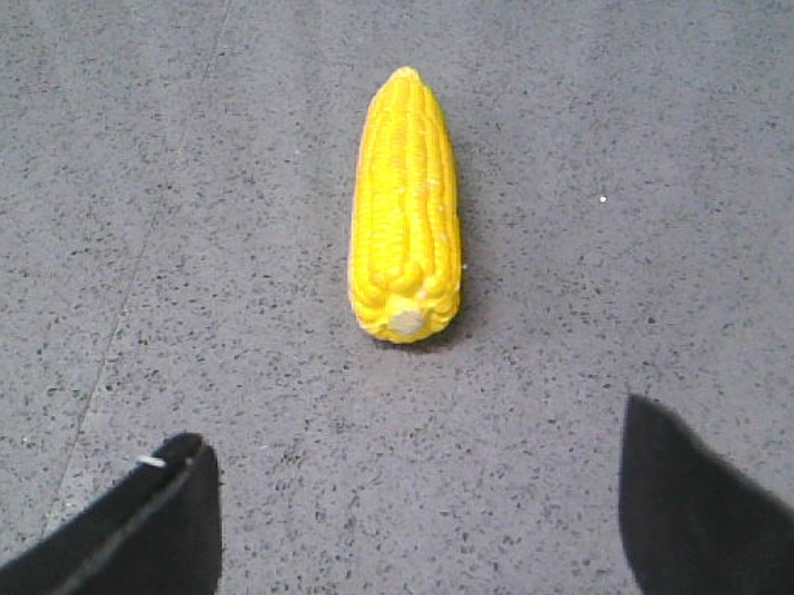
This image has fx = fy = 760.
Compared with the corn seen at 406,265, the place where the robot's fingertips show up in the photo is lower.
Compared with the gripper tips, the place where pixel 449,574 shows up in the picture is lower.
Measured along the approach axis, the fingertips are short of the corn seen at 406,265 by 180 mm.
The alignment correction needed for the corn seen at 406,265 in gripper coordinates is 6 mm to the left and 29 mm down.
